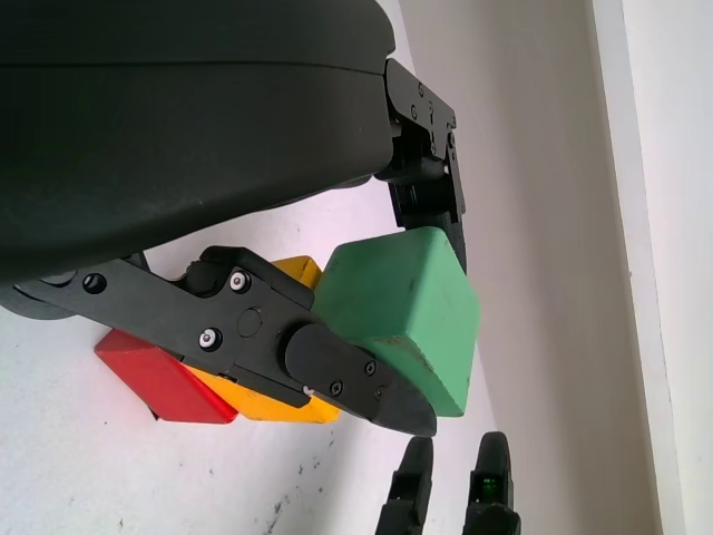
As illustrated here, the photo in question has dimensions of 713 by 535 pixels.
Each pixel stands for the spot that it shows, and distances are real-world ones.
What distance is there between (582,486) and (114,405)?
72.7cm

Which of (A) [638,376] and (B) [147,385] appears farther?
(A) [638,376]

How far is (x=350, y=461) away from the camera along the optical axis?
0.299m

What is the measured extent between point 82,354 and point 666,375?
2.166 ft

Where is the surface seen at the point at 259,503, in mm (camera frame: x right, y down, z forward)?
(-50, 125, 226)

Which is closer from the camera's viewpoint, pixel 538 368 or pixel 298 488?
pixel 298 488

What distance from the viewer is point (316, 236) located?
333 millimetres

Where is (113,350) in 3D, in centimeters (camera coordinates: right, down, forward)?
(-9.1, 3.3, 16.3)

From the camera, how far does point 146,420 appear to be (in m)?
0.184

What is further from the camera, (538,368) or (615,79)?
(538,368)

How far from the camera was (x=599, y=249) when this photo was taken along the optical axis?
0.554m

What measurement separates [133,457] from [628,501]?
29.19 inches

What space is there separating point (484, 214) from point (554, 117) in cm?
14.5

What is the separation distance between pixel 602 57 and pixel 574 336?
352 mm

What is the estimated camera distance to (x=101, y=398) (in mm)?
170

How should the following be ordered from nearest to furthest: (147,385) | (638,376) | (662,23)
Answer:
(147,385) < (662,23) < (638,376)

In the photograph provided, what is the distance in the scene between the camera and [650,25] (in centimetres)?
46.8

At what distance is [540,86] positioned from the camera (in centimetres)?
52.2

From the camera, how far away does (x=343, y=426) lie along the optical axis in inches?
11.74

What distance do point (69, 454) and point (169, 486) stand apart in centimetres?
4.7

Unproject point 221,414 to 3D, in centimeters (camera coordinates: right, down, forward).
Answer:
(-5.1, 5.7, 16.4)

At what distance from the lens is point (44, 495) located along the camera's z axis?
0.148 meters

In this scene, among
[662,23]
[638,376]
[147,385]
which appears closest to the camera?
[147,385]
